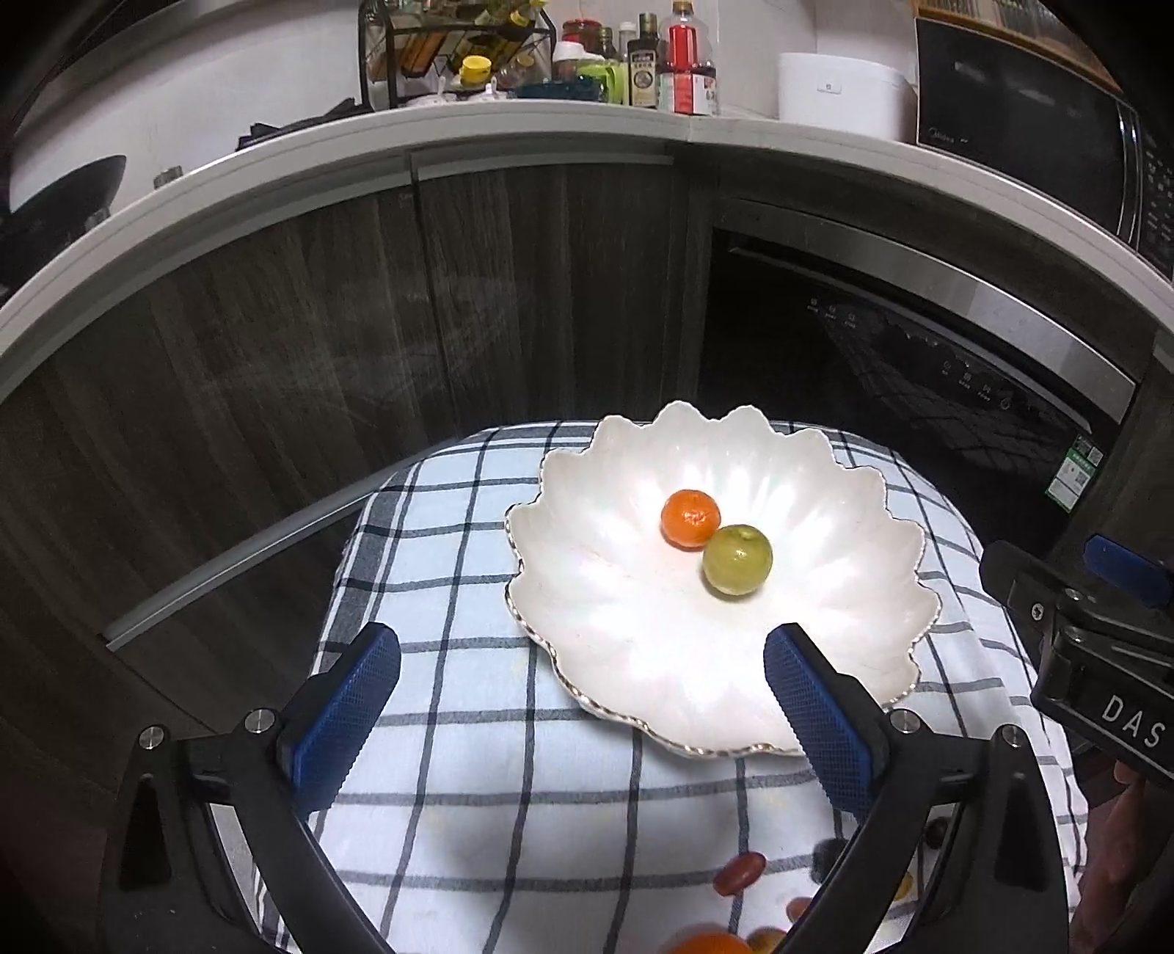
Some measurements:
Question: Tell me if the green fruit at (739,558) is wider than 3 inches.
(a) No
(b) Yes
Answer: (a) No

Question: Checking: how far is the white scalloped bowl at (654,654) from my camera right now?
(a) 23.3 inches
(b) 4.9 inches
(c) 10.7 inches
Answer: (c) 10.7 inches

